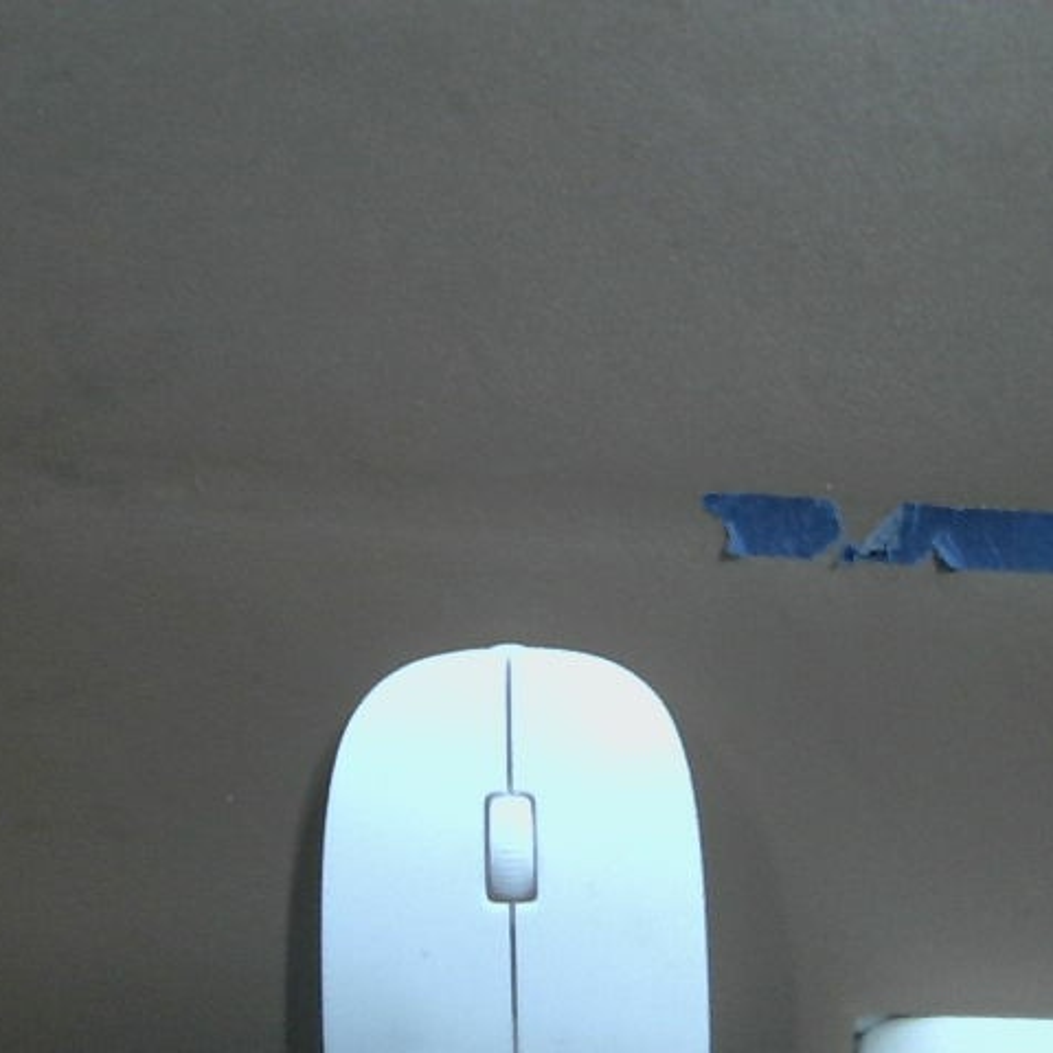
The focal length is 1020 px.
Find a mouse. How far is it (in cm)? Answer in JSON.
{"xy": [514, 889], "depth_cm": 14.8}
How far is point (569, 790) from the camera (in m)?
0.150
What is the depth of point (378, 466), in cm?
16.4
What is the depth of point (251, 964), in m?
0.173
